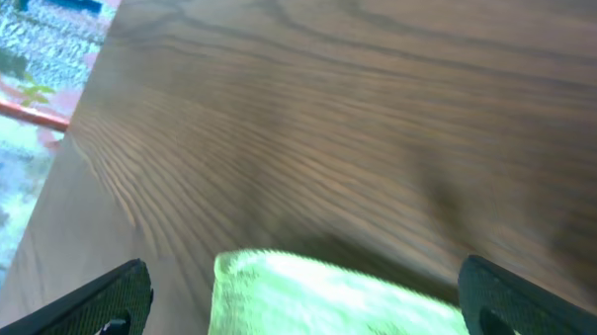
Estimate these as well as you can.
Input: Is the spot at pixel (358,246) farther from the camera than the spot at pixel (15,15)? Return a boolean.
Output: false
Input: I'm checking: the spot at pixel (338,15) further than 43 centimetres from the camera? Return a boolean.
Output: false
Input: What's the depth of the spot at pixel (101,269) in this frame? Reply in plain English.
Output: Maybe 35.2 centimetres.
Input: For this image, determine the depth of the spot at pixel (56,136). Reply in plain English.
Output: It's roughly 84.4 centimetres from the lens.
